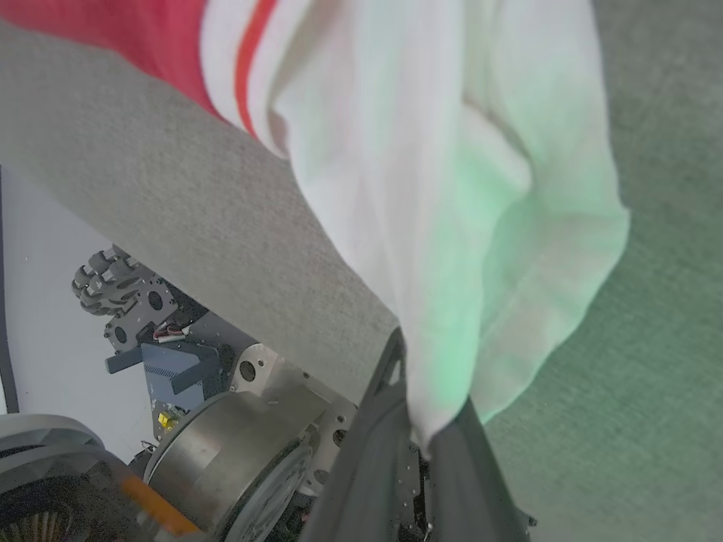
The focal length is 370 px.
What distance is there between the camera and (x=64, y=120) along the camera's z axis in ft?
0.53

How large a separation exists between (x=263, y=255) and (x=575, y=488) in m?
0.13

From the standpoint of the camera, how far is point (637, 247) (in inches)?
3.07

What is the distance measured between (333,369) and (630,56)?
0.428 ft

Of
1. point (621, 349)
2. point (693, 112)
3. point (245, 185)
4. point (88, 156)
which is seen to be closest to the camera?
point (693, 112)

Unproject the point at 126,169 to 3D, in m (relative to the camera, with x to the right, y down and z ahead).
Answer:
(-0.091, -0.040, 0.156)

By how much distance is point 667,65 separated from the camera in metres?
0.07

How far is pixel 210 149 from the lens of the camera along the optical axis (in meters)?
0.13

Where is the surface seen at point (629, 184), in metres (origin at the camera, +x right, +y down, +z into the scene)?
(0.058, -0.019, 0.075)

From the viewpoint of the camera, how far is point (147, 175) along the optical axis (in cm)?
15.0

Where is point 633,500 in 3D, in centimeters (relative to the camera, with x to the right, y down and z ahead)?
(8.0, 6.9, 10.1)

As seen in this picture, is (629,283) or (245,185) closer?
(629,283)

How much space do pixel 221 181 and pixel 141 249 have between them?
0.08 meters

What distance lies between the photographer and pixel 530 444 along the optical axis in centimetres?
11.2

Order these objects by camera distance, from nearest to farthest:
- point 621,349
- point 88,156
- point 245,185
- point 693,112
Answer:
point 693,112 < point 621,349 < point 245,185 < point 88,156

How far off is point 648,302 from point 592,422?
40mm

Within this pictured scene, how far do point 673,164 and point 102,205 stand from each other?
0.21 meters

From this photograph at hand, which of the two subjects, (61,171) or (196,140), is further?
(61,171)

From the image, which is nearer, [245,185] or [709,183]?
[709,183]

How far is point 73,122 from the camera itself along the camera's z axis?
0.523 feet

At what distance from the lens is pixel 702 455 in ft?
0.28

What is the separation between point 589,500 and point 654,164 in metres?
0.10

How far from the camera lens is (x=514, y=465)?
119mm
